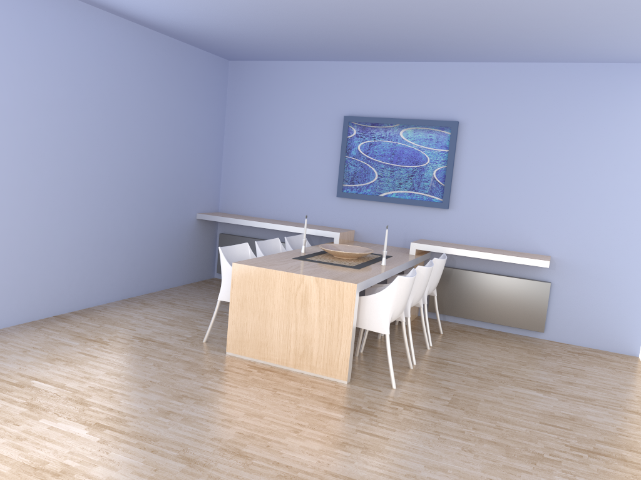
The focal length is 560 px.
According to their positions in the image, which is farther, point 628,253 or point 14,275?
point 628,253

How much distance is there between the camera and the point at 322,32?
16.4 ft

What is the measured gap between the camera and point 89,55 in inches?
190

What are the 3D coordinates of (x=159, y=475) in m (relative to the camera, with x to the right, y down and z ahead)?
(-0.74, 1.09, 2.56)

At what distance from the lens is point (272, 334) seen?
4.10m

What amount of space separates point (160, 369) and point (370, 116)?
11.8 feet

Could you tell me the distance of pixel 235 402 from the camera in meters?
3.43

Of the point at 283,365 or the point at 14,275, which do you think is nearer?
the point at 283,365

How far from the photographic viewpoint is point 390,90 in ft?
19.6

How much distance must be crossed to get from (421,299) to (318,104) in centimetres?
272

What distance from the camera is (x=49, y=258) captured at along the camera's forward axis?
4.72m

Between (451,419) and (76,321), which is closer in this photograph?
(451,419)

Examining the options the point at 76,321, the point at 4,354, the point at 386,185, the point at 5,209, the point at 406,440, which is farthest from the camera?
the point at 386,185

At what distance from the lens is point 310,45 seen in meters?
5.56

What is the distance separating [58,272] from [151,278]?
1225 millimetres

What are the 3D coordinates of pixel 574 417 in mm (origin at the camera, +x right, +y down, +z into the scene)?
(1680, 1176, 3664)

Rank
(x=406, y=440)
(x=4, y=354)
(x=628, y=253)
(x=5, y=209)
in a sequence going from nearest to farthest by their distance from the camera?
1. (x=406, y=440)
2. (x=4, y=354)
3. (x=5, y=209)
4. (x=628, y=253)

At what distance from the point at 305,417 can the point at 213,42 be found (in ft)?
13.6

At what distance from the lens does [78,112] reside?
15.7 feet

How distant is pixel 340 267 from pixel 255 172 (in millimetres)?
2711

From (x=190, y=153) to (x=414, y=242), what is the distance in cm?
272

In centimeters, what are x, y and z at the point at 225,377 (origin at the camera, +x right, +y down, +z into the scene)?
(-66, 94, 381)

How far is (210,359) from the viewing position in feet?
13.6
